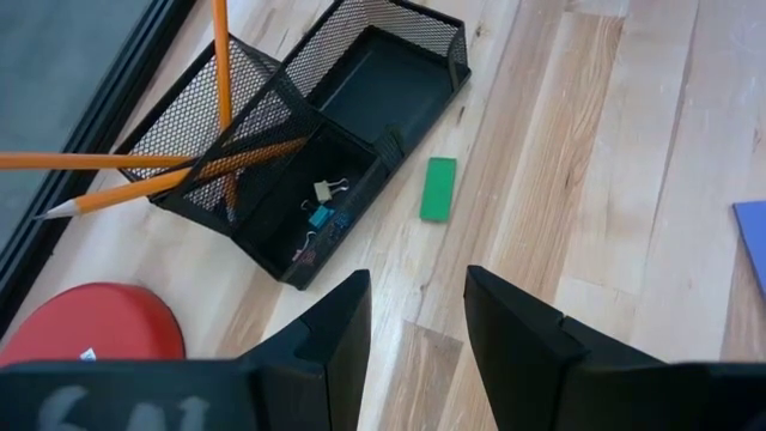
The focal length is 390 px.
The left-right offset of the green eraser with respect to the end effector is 2.5cm to the right.
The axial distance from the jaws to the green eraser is 16.4cm.
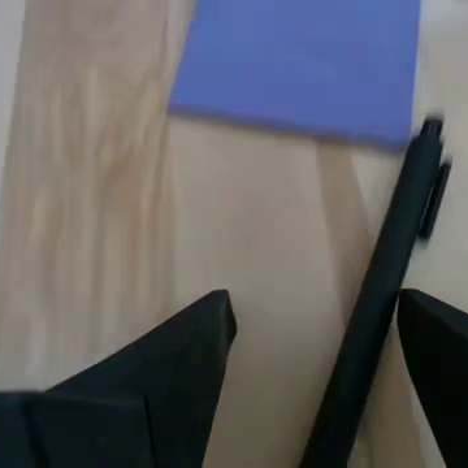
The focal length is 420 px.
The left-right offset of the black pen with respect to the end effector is 1.8cm to the right.
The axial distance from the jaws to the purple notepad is 5.0cm.
